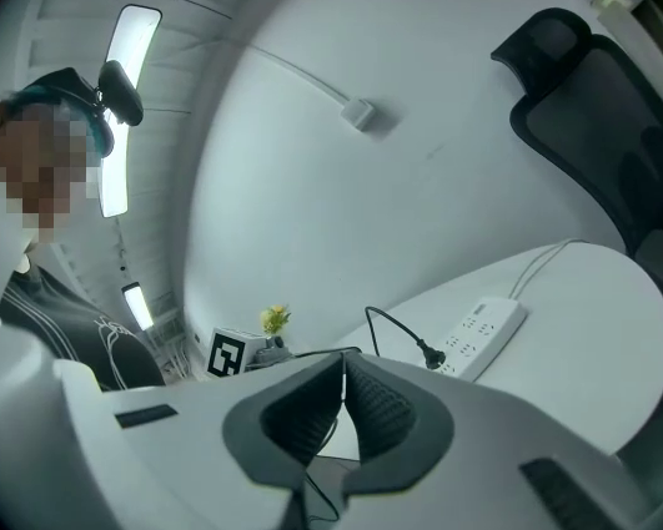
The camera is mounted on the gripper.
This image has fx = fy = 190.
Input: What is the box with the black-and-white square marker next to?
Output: A small pot with yellow flowers
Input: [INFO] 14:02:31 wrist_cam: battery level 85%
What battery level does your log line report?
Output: 85%
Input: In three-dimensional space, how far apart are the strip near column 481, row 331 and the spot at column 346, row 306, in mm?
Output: 647 millimetres
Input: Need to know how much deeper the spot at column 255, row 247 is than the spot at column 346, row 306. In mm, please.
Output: 180 millimetres
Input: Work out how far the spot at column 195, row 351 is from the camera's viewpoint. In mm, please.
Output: 3324 millimetres
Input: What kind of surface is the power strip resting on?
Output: A white tabletop with a rounded edge
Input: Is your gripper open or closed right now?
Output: My gripper looks closed, or very nearly so.
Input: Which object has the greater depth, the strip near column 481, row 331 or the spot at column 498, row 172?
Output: The spot at column 498, row 172
